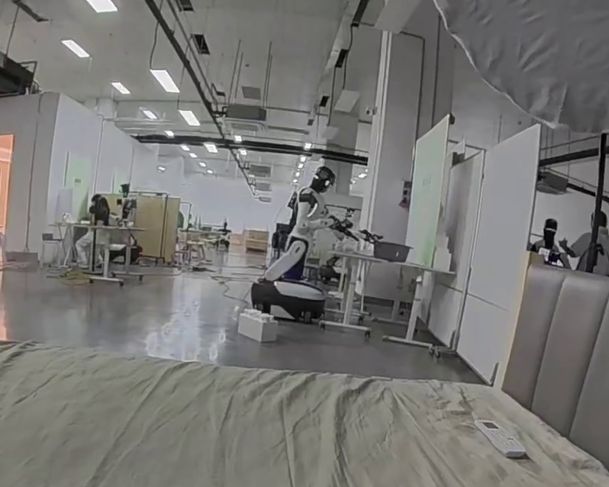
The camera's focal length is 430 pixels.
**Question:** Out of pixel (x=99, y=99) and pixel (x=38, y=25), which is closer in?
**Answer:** pixel (x=38, y=25)

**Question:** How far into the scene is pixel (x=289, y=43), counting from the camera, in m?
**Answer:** approx. 7.31 m

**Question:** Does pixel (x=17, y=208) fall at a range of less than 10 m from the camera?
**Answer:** yes

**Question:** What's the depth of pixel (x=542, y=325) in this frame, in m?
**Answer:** approx. 0.94 m

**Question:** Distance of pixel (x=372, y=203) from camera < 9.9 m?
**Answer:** yes

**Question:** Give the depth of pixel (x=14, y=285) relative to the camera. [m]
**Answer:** approx. 4.66 m

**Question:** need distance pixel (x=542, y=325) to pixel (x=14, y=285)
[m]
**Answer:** approx. 5.62 m

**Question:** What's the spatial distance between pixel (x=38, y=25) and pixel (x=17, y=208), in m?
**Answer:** approx. 3.18 m

